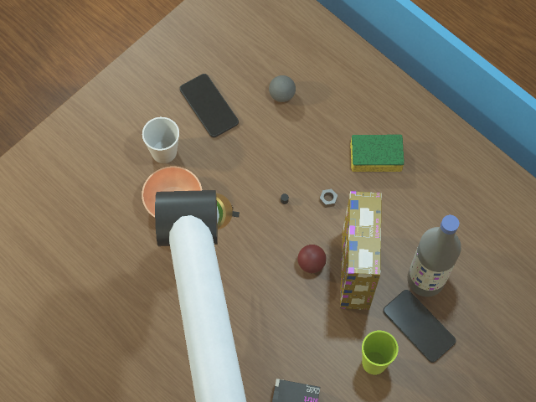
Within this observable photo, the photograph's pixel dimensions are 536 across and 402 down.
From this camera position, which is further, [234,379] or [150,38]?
[150,38]

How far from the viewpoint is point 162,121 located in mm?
2229

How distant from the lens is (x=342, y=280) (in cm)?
213.2

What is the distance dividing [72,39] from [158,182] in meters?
1.063

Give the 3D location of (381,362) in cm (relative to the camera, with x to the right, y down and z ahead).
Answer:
(21.8, 31.0, 211.2)

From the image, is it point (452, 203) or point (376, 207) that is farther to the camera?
point (452, 203)

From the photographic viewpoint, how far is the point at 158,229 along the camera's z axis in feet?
5.989

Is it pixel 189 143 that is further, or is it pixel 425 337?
pixel 189 143

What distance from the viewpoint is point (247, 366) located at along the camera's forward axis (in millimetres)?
2111

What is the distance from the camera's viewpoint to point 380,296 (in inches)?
85.35

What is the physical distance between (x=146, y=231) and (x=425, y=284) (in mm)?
566

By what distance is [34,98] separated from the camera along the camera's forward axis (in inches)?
121.23

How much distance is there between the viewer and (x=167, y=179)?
224.4 cm

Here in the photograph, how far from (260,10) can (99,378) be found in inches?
34.70

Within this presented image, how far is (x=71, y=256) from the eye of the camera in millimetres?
2195

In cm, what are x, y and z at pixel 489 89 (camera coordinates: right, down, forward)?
(46.1, -23.3, 228.2)

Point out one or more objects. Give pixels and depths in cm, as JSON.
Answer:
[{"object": "phone", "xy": [419, 326], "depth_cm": 213.6}, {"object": "ball", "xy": [311, 259], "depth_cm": 213.8}]

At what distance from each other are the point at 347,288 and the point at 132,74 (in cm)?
69.2
